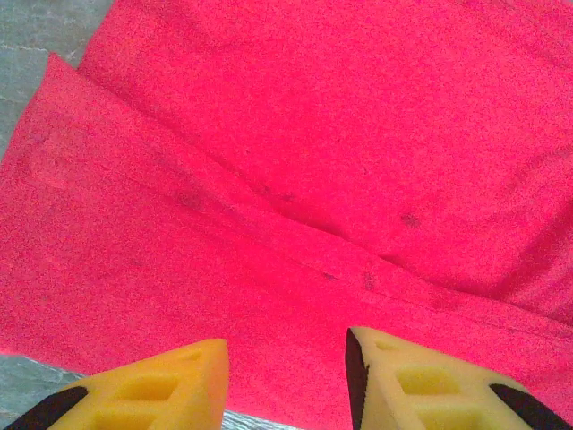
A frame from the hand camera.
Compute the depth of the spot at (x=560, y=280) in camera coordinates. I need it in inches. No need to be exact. Estimated at 10 in.
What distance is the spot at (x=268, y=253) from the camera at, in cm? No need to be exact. Maybe 20 cm.
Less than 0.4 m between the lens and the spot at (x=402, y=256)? Yes.
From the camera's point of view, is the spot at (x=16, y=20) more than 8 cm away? Yes.
